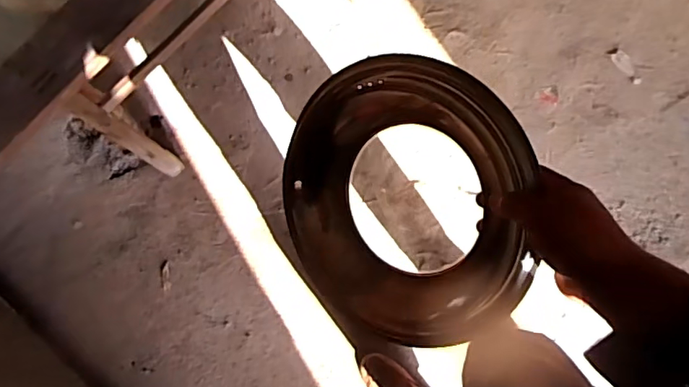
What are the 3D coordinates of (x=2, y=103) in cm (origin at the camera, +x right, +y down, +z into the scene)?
(-67.5, -17.7, 106.1)

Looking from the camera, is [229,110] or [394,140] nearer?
[394,140]

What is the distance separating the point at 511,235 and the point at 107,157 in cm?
135.6

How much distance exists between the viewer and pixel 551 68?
4.764 feet

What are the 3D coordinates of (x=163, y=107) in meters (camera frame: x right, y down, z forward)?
(-0.512, -0.242, 1.523)

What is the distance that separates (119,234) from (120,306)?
0.199 metres

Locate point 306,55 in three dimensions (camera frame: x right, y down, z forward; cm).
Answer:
(-10.7, -38.9, 152.1)

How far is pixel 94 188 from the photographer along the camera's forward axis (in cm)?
155.4

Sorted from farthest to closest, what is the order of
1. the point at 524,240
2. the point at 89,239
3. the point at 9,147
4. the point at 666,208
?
the point at 89,239 > the point at 666,208 > the point at 9,147 > the point at 524,240

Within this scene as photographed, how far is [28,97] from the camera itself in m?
1.077

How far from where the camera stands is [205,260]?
146.8cm

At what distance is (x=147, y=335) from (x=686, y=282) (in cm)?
136.6

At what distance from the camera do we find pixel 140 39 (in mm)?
1546

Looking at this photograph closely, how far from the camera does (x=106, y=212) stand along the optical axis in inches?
59.59

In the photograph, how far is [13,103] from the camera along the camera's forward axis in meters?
1.066

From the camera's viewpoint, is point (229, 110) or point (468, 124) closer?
point (468, 124)

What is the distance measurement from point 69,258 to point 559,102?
1429 mm

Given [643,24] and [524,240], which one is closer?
[524,240]

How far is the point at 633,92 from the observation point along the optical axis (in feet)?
4.520

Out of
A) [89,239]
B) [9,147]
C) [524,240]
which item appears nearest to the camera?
[524,240]

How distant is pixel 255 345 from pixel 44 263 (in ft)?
2.373

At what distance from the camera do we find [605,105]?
140.1 centimetres

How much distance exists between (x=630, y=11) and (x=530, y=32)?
25.8 cm
